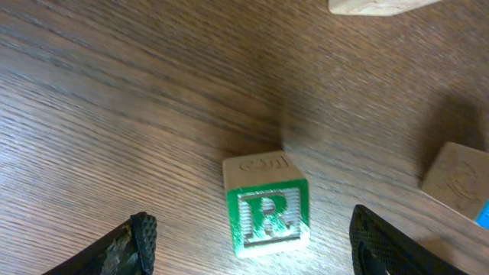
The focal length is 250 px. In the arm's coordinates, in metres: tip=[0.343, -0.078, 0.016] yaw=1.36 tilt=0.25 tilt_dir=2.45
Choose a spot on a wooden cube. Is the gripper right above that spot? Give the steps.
Wooden cube: pixel (265, 182)
Going straight down, the gripper lands at: (242, 225)
Gap right in the picture ≈ 0.007 m
Gap up in the picture ≈ 0.019 m
Picture right, in the arm's axes = (cos(yaw), sin(yaw)) = (cos(1.36), sin(1.36)) = (0.209, 0.978)
Picture up, in the arm's axes = (-sin(yaw), cos(yaw)) = (-0.978, 0.209)
Move = gap right × picture right + gap up × picture up = 0.007 × (0.209, 0.978) + 0.019 × (-0.978, 0.209) = (-0.017, 0.011) m
Goal = tip + move = (0.343, -0.078) + (-0.017, 0.011) = (0.326, -0.067) m
Distance to move = √((-0.017)² + 0.011²) = 0.02025 m
Lined up (within 0.02 m)? 0.02025 ≥ 0.02, so no
